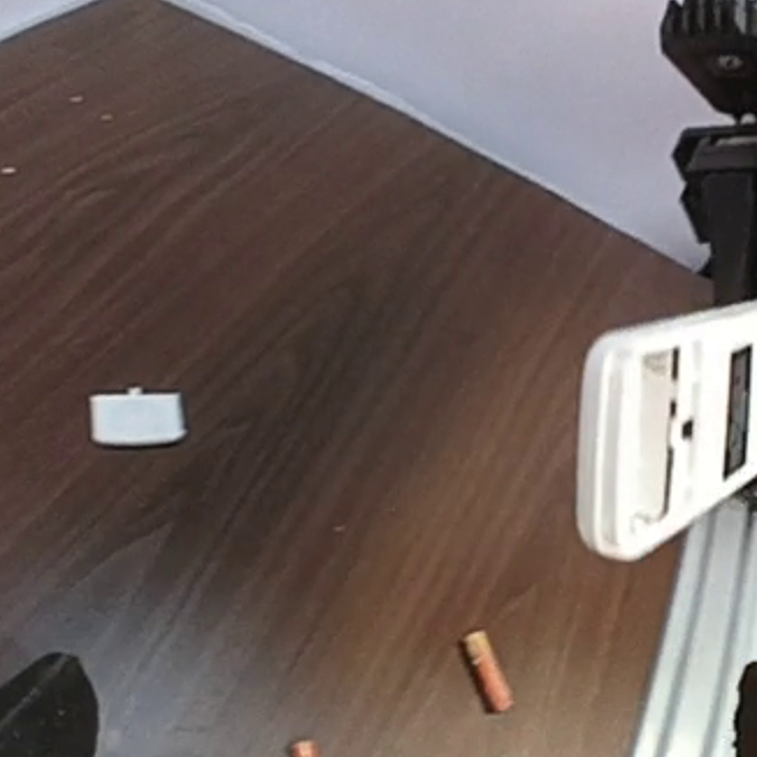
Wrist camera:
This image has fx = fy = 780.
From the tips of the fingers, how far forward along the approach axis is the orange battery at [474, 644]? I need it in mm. 208 mm
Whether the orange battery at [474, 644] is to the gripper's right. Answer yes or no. yes
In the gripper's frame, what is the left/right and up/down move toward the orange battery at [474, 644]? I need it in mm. right: 32 mm and down: 226 mm
